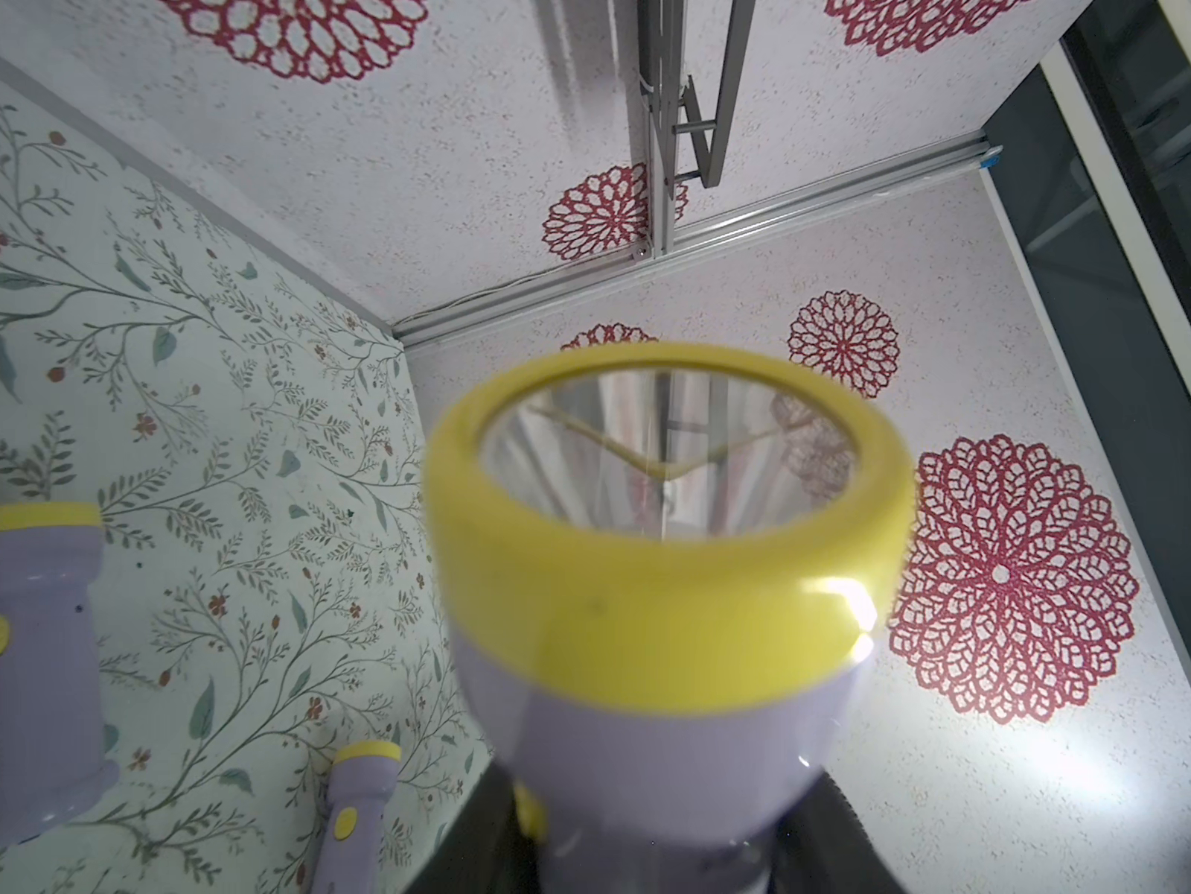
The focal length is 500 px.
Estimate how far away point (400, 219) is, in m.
0.55
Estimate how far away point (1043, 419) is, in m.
0.78
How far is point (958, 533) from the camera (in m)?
0.76
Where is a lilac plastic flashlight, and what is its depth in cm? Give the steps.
Position in the image: (368, 761)
Edges: (329, 813), (382, 825)
Size in pixels = √((382 − 329)² + (825 − 813)²) = 54 px
Physical size ≈ 3.6 cm
Depth = focal length × physical size / size in pixels = 500 × 3.6 / 54 = 33.3 cm
